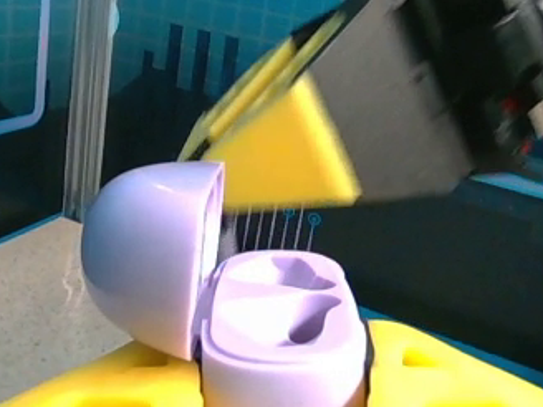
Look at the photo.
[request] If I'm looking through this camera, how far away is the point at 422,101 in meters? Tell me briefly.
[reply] It's roughly 0.177 m from the lens.
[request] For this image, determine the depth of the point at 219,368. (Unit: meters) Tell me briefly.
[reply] 0.073 m from the camera.
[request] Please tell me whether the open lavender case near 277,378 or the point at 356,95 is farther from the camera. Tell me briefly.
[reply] Probably the point at 356,95.
